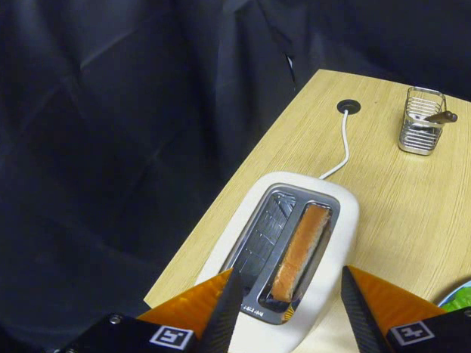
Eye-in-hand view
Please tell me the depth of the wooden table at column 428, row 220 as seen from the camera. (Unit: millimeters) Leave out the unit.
297
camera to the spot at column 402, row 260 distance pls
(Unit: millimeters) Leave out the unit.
286
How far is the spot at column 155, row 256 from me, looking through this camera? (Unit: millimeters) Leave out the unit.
803
